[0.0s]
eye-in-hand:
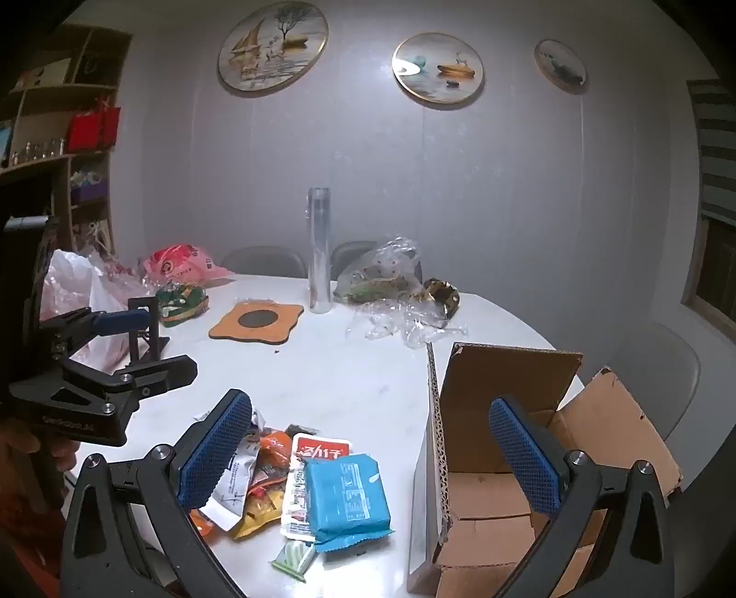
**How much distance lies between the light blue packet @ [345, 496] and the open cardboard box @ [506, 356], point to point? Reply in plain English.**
Approximately 17.8 centimetres.

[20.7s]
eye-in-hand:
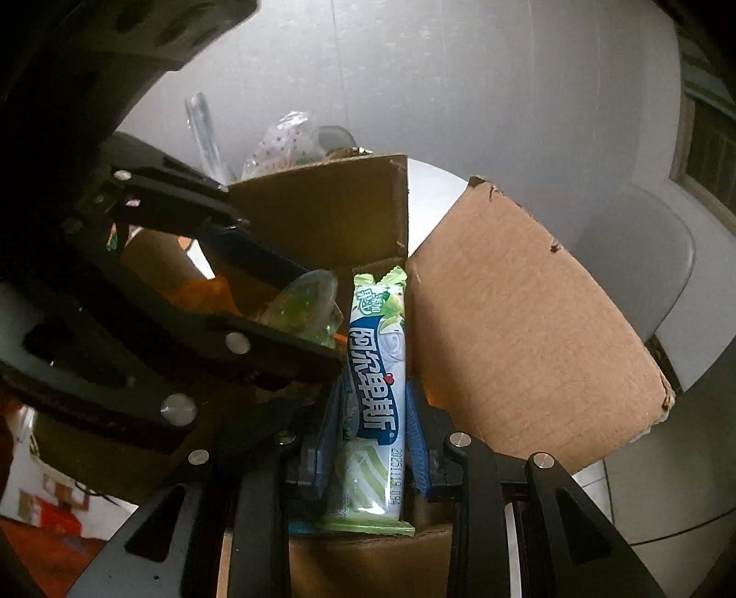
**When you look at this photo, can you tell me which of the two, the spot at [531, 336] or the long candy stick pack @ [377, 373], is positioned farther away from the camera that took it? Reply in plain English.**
The long candy stick pack @ [377, 373], I'd say.

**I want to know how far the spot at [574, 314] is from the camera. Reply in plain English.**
Depth: 7.4 centimetres.

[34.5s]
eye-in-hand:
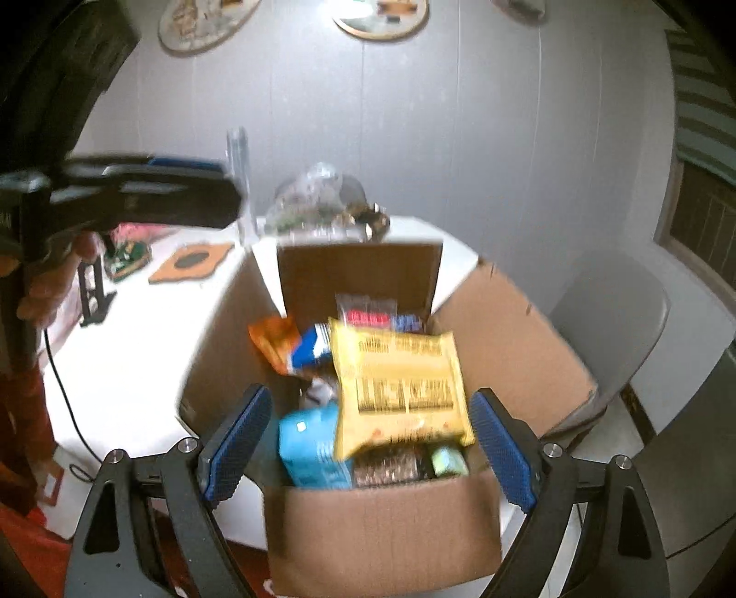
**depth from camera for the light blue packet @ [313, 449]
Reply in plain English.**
Maybe 17.0 centimetres.

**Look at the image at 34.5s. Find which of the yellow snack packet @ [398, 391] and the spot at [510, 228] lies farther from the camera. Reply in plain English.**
the spot at [510, 228]

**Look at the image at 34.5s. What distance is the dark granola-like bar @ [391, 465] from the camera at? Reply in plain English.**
Roughly 15.1 centimetres.

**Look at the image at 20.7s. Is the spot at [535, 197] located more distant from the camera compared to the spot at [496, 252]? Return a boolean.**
True

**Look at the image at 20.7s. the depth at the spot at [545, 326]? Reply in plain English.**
About 8.4 centimetres.

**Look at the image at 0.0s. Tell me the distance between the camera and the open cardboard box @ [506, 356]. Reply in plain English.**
It's about 20.8 centimetres away.

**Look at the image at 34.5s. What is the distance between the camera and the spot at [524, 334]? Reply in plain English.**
Looks like 16.0 centimetres.

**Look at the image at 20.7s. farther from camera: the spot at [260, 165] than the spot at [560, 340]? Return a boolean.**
True

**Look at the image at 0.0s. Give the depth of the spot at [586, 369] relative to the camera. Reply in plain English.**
135.3 centimetres.

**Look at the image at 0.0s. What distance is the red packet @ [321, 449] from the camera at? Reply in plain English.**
It's about 28.6 centimetres away.

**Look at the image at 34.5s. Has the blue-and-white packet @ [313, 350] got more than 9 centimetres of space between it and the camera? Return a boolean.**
True

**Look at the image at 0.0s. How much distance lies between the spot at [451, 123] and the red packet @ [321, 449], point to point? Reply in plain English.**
~123.2 centimetres

